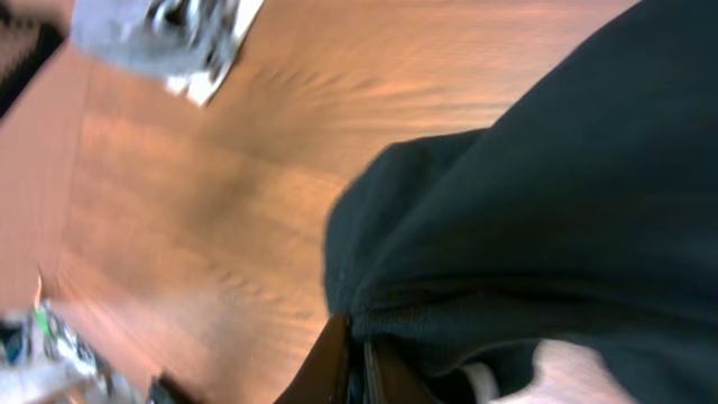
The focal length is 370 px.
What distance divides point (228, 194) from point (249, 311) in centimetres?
16.4

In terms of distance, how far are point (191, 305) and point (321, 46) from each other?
416mm

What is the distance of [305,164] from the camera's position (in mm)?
451

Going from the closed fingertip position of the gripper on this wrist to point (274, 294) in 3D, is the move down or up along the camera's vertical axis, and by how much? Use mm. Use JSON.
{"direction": "down", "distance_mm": 86}

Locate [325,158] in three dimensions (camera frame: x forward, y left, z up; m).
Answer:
(0.436, 0.035, 0.050)

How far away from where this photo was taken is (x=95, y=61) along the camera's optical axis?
727mm

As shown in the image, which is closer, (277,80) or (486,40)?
(486,40)

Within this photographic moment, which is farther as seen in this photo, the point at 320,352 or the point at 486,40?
the point at 486,40

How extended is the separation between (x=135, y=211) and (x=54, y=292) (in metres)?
0.340

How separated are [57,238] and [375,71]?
79.1 centimetres

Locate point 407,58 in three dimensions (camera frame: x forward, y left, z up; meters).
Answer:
(0.389, -0.056, 0.152)

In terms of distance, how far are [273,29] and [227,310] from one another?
15.37 inches

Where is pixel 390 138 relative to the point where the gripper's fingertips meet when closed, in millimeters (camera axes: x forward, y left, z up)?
(300, -39, 102)

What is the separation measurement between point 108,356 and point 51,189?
1.353 feet

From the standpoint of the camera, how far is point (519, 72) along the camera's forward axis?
333mm

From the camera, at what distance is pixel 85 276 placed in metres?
0.707

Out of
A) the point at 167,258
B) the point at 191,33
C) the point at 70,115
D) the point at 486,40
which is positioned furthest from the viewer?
the point at 70,115

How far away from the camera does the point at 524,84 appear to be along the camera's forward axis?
331 millimetres

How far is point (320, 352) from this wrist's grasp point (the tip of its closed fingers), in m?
0.026

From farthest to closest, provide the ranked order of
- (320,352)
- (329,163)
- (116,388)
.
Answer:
(116,388) → (329,163) → (320,352)

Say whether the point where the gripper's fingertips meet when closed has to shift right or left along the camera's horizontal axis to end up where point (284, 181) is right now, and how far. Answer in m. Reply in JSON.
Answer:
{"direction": "left", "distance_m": 0.091}

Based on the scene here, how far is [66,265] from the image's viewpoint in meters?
0.748

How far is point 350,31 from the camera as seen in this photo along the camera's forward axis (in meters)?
0.427

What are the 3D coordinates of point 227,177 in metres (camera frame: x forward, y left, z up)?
(0.519, 0.183, 0.032)

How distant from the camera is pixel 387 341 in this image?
0.245 ft

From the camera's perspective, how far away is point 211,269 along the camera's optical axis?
20.74 inches

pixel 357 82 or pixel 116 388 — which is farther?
pixel 116 388
